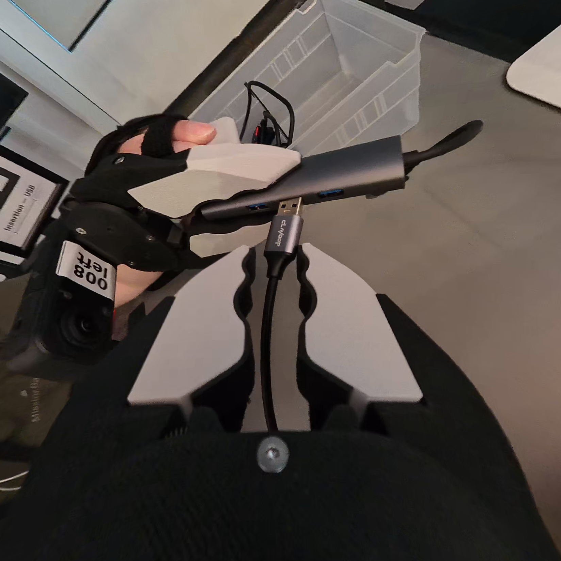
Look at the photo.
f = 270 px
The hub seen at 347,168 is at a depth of 0.126 m.
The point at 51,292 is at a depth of 0.146 m.
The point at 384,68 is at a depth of 0.234 m.
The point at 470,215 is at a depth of 0.257 m.
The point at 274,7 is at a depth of 2.135 m.
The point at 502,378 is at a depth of 0.214 m.
